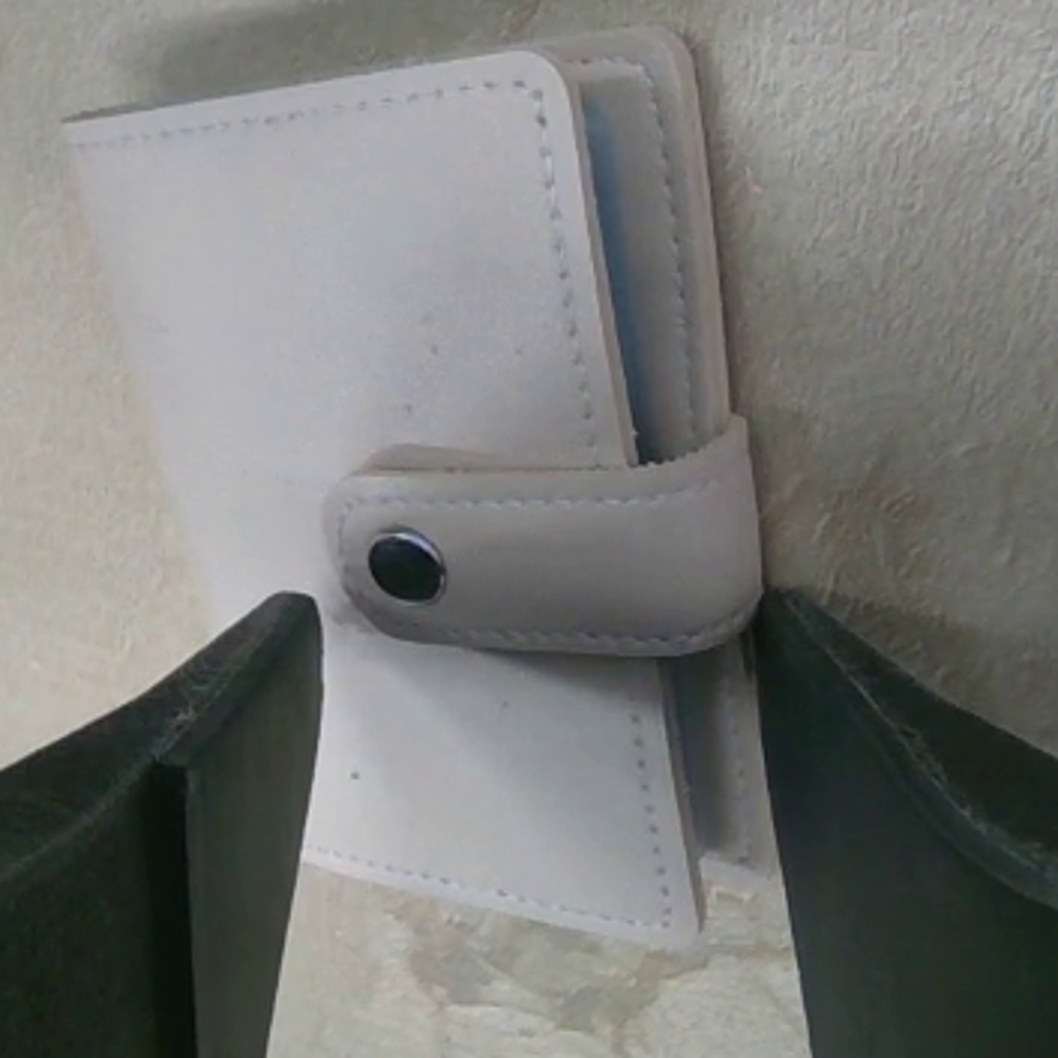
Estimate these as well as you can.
Which side of the frame, right or left, holds the wallet?
Left.
Is there more horizontal room between the wallet and the left edge of the photo than between it and the right edge?
No.
